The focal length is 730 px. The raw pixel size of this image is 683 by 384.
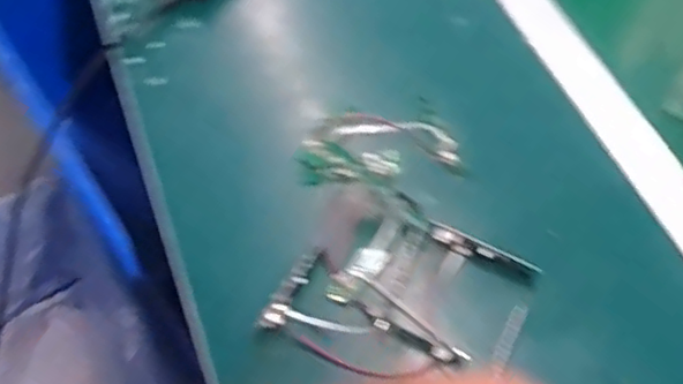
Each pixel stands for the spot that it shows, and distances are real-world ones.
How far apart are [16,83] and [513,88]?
0.742 m

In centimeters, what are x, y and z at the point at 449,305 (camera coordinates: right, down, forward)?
(7.7, 8.0, 52.0)

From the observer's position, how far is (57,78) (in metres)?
1.102

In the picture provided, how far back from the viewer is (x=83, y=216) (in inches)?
45.27

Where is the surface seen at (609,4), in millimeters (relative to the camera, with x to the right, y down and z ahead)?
(457, -321, 1251)

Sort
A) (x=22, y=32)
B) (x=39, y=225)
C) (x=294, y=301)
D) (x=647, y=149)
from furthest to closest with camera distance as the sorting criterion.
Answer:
(x=39, y=225) → (x=22, y=32) → (x=647, y=149) → (x=294, y=301)

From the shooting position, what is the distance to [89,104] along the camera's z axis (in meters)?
1.114

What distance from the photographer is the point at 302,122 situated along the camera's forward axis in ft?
2.208

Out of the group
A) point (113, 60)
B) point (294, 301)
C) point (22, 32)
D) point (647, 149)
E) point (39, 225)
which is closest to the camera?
point (294, 301)

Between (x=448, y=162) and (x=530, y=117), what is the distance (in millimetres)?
97

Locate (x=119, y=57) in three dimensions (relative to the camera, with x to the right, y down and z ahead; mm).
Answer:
(-203, -123, 669)

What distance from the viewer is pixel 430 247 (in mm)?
537

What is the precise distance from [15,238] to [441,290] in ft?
2.829

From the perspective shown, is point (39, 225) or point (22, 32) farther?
point (39, 225)

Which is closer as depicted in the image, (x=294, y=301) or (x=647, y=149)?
(x=294, y=301)

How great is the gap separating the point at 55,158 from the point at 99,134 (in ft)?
0.252

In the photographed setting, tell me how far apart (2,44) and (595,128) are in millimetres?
820

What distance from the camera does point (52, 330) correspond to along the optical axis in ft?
4.034

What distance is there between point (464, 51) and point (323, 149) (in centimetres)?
19.5

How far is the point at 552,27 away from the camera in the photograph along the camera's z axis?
695 millimetres

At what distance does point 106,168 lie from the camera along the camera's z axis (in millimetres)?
1137

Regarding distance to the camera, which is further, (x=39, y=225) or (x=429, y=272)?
(x=39, y=225)

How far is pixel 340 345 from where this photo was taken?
50.7cm
